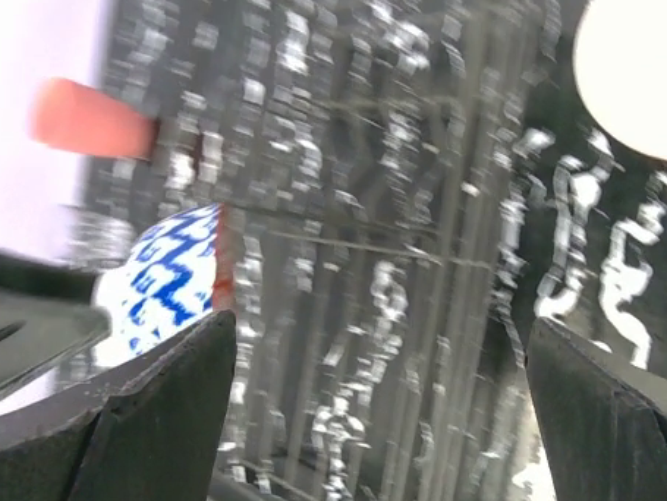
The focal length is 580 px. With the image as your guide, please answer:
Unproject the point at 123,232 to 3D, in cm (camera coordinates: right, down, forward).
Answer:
(-24.9, -2.2, 70.9)

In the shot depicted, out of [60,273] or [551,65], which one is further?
[551,65]

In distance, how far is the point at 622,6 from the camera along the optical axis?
276mm

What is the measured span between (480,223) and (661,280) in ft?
0.400

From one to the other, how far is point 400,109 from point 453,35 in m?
0.067

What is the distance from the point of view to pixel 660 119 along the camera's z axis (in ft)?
0.846

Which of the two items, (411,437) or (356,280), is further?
(356,280)

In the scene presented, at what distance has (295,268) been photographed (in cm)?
50.3

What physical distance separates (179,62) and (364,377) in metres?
0.445

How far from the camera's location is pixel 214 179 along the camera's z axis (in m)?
0.601

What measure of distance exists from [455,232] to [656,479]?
331 mm

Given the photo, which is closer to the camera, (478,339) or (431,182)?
(478,339)

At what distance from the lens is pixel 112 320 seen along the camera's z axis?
26.5cm

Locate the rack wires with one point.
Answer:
[419,265]

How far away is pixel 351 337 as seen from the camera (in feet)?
1.480

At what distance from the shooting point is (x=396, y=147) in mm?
445

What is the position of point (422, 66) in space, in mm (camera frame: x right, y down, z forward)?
(69, -142, 438)

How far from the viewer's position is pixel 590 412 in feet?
0.323
